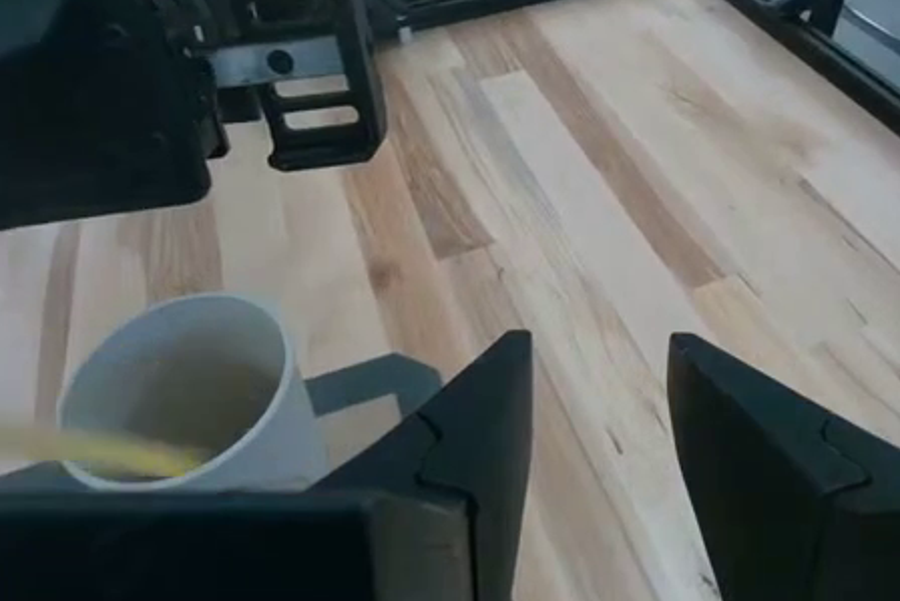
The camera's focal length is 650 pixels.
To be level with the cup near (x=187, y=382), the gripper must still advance 6 inches.
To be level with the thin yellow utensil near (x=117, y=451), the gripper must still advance 3 inches.
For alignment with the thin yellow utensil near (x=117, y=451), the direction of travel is left.
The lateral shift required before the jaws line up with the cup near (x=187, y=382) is 6 inches left.
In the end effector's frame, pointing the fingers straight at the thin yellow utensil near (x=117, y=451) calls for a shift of 6 inches left and 3 inches down.
